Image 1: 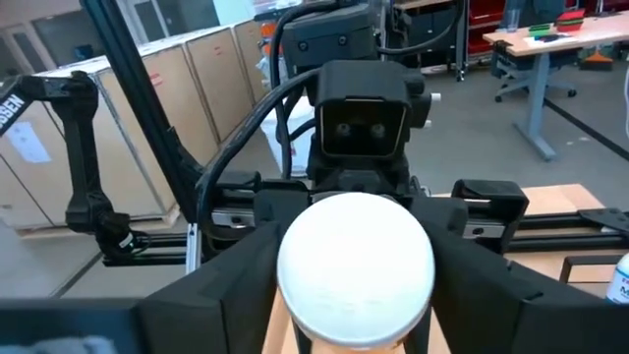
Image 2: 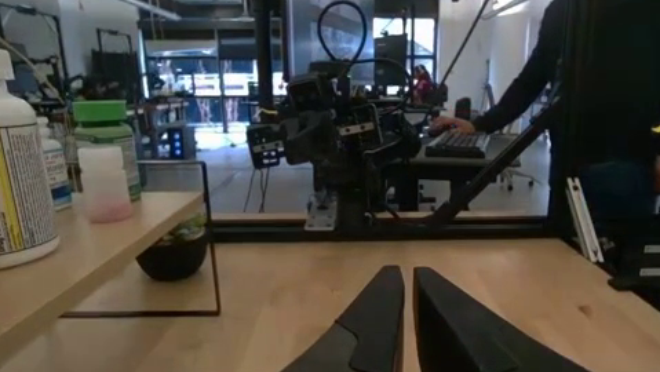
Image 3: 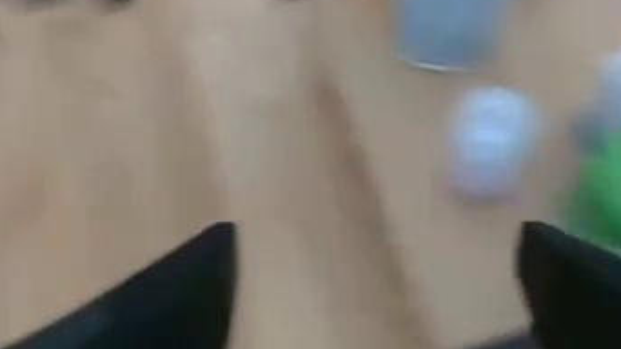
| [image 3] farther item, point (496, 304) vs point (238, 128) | point (238, 128) |
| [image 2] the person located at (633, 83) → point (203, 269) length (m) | 0.77 |
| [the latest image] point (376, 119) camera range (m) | 0.33 |
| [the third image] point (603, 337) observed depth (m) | 0.08 |
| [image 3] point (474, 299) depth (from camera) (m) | 0.28 |
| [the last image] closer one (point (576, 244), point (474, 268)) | point (576, 244) |
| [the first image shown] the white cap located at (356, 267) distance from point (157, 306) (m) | 0.06 |
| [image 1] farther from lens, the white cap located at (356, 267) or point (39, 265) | point (39, 265) |
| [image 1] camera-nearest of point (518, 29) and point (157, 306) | point (157, 306) |
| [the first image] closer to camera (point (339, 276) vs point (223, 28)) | point (339, 276) |
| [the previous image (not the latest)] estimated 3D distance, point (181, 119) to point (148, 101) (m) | 0.36 |
